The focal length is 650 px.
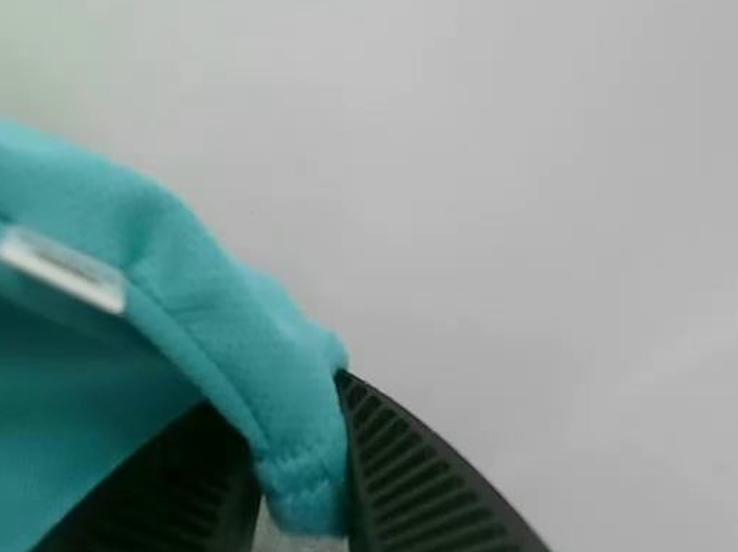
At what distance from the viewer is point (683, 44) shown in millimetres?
483

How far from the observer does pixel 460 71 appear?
1.739ft

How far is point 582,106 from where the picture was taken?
1.669ft

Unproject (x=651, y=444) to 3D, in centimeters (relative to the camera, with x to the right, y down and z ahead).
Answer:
(23.9, 14.2, 56.0)

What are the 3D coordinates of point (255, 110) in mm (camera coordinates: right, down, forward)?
(-99, -145, 568)

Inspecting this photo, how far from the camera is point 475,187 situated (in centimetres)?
54.9

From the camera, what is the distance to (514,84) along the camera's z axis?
516 mm

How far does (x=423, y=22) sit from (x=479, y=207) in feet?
0.52

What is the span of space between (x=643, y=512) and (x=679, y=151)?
1.017 feet

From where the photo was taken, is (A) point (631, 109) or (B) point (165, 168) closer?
(A) point (631, 109)

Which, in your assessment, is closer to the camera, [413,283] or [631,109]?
[631,109]

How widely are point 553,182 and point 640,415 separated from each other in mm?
209

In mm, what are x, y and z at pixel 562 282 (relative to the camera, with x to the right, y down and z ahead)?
(161, 5, 547)

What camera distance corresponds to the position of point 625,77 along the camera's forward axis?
1.630 ft

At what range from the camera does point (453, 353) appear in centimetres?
58.4

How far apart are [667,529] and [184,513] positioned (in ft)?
1.94

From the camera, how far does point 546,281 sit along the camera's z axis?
1.802 feet

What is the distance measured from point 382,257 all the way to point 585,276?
17.0 centimetres

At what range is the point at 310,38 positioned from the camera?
54.8 cm

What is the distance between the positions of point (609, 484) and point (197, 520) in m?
0.56

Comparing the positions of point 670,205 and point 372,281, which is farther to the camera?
point 372,281
